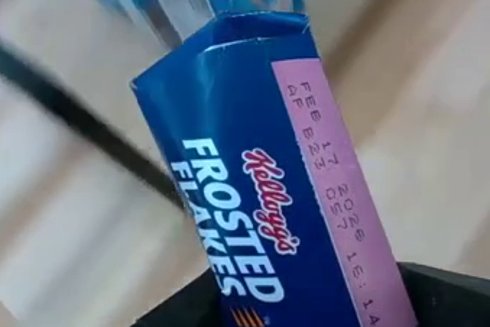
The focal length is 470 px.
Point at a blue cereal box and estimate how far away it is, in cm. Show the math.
Location: (233, 94)
Opposite edges: (197, 229), (366, 184)
Apparent size = sqrt((366 - 197)^2 + (229 - 184)^2) = 175 px
Physical size ≈ 3.3 cm
Distance from the camera = focal length * physical size / apparent size = 470 * 3.3 / 175 = 8.9 cm
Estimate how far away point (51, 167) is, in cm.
34.7
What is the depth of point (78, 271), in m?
0.319
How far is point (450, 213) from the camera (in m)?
0.285
